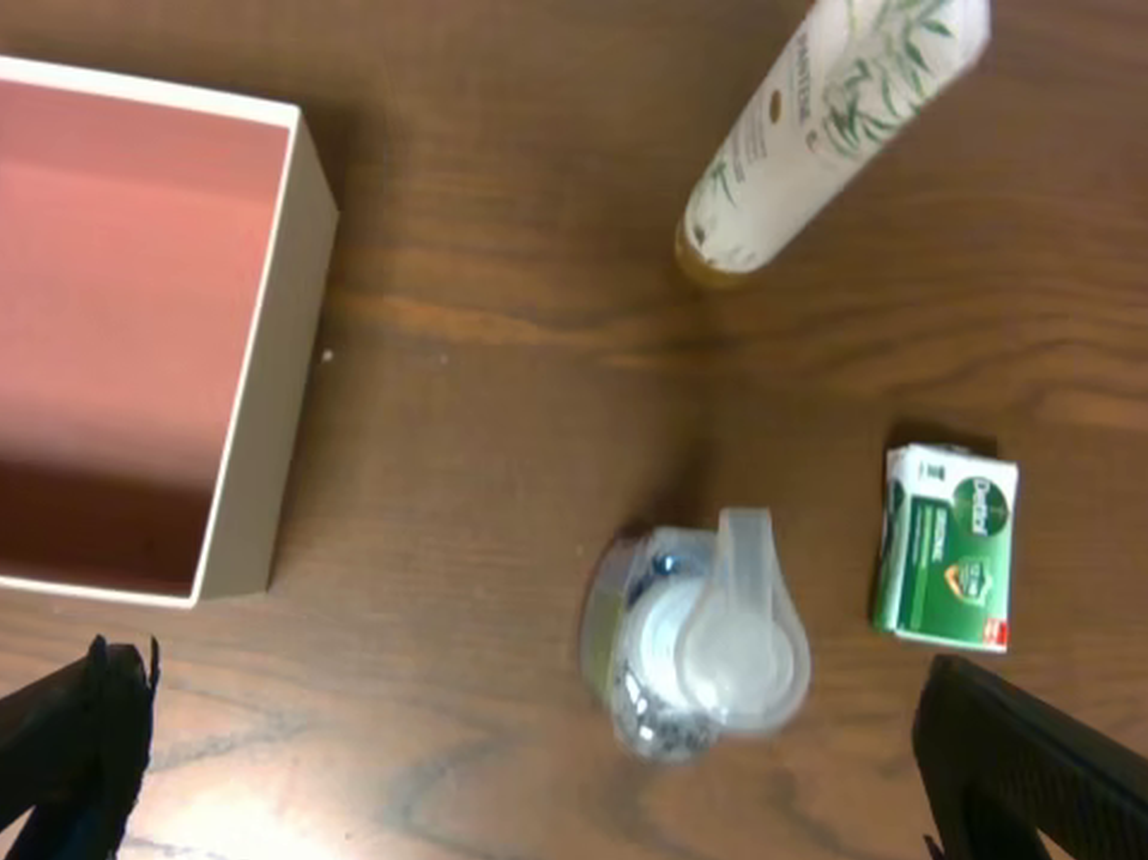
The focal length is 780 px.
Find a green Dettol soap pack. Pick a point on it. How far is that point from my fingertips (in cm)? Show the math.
Where the fingertips would meet: at (528, 713), depth ≈ 9.5 cm
Green Dettol soap pack: at (945, 566), depth ≈ 34.4 cm
Ahead = object depth − fingertip depth = 34.4 − 9.5 = 24.9 cm
Right of the fingertips ≈ 18.5 cm
Down from the fingertips ≈ 2.7 cm
Straight-line distance = √(ahead² + right² + down²) = √(24.9² + 18.5² + 2.7²) = 31.1 cm
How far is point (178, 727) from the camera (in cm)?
33.8
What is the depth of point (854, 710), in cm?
35.9
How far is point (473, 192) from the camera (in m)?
0.392
